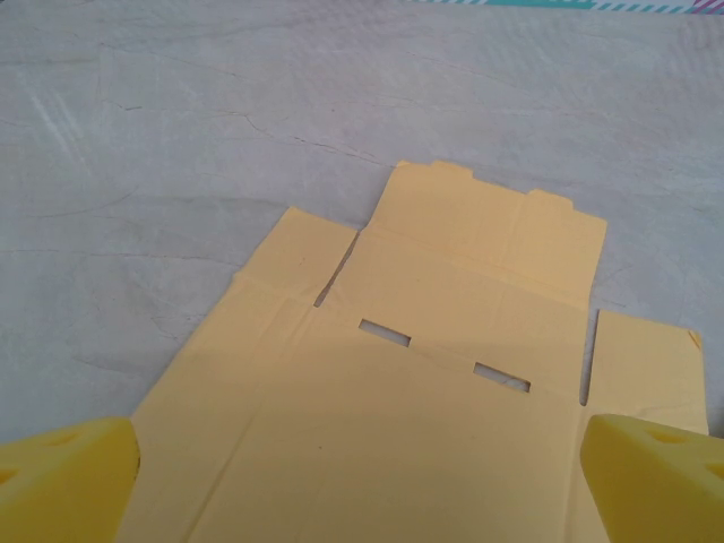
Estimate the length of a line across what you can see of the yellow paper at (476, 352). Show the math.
Real span ≈ 19.6 cm
Edges: (180, 352), (700, 353)
Span in pixels = √((700 - 180)² + (353 - 352)²) = 520 px
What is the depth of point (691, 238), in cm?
20.5
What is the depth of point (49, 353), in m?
0.160
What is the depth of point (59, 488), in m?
0.071
